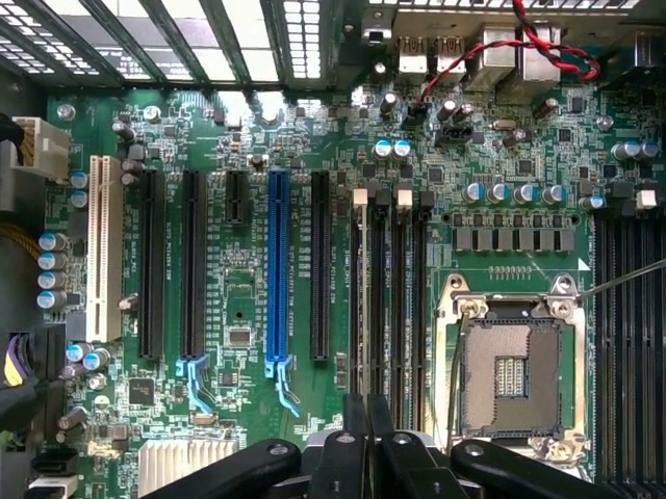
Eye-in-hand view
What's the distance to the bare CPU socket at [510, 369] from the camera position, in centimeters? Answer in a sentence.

From where the picture was taken, the bare CPU socket at [510, 369] is about 20.4 cm away.

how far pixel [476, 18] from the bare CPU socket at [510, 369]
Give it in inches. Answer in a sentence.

The distance of pixel [476, 18] from the bare CPU socket at [510, 369] is about 6.5 in.

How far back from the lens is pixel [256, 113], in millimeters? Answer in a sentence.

In camera coordinates, pixel [256, 113] has a depth of 205 mm.

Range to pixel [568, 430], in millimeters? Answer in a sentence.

The camera is separated from pixel [568, 430] by 203 mm.

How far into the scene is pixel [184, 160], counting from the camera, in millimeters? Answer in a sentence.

Measured from the camera, pixel [184, 160] is 203 mm away.

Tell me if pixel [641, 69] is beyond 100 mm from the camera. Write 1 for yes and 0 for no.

1

